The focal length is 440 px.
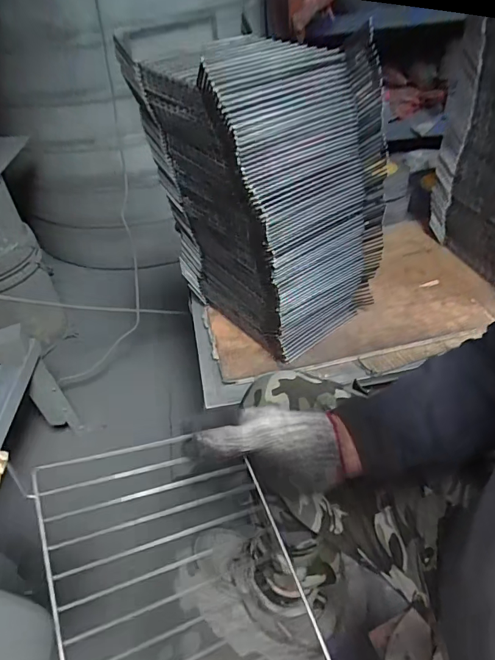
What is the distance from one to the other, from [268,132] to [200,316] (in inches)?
16.35

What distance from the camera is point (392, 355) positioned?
763 millimetres

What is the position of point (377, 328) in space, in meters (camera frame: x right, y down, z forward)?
(0.236, -0.003, 0.801)

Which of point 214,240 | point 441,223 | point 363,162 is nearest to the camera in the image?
point 363,162

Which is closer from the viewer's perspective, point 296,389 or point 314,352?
point 296,389

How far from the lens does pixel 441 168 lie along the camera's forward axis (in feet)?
3.092

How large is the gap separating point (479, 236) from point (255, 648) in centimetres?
92.4

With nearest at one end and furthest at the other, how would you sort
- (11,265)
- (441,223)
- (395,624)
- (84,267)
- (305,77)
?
(305,77) < (395,624) < (441,223) < (11,265) < (84,267)

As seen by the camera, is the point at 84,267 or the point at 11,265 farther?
the point at 84,267

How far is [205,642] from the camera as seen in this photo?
2.884 ft

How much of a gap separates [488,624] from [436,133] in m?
2.468

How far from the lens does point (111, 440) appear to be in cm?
128.8

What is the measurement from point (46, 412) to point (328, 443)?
0.920 m

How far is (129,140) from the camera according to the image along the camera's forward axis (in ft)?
4.819

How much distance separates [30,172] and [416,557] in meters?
1.572

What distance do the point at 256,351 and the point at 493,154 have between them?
1.836 feet

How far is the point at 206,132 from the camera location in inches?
20.66

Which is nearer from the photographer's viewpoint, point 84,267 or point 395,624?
point 395,624

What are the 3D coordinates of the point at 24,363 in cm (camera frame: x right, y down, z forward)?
(-51.9, 7.9, 103.1)

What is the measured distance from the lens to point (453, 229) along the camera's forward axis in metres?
0.946

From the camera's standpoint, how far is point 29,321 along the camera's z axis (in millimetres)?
1447

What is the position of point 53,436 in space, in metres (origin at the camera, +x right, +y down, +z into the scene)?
(-0.507, 0.278, 1.156)

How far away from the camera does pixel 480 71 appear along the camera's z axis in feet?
2.685
